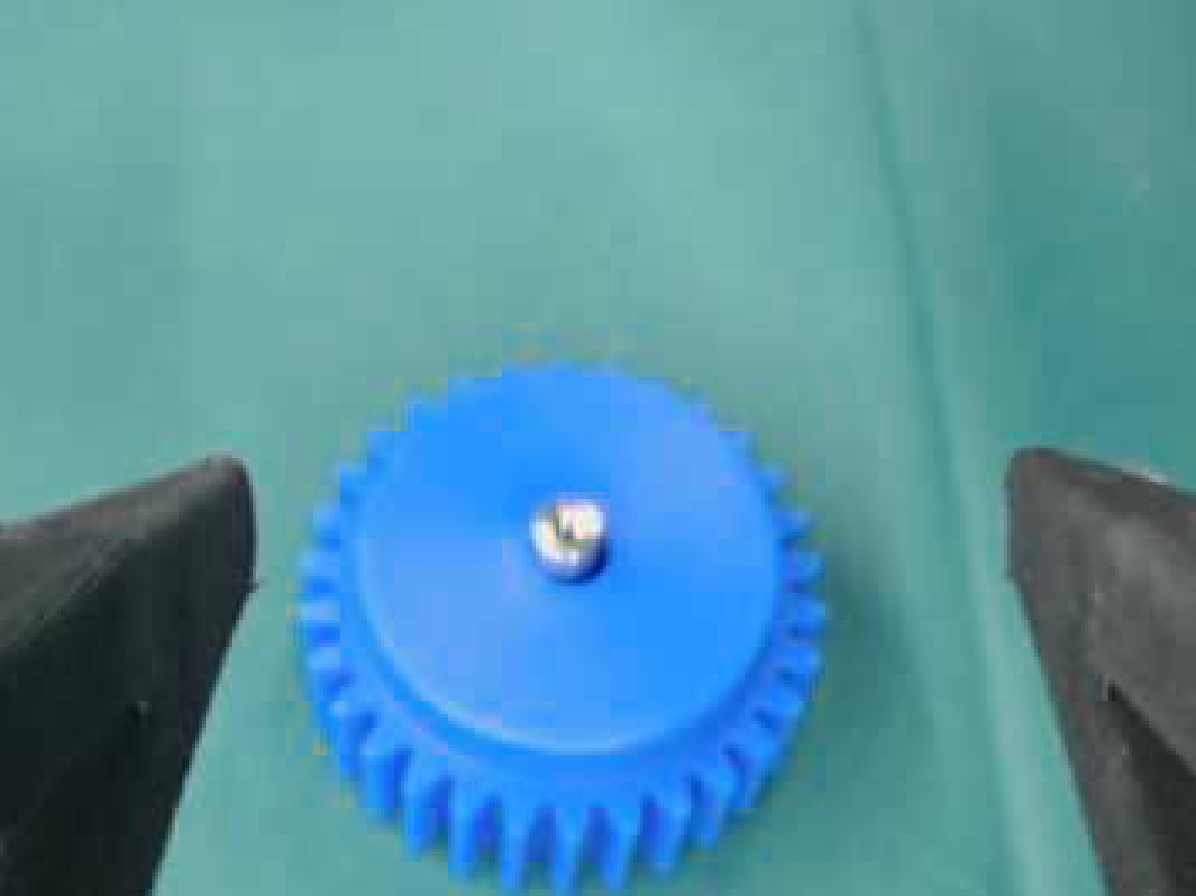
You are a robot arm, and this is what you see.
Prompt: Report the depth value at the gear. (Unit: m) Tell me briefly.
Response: Looks like 0.366 metres.

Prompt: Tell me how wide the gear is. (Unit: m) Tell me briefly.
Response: 0.091 metres or so.

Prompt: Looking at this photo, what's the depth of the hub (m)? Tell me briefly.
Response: It's about 0.369 metres away.

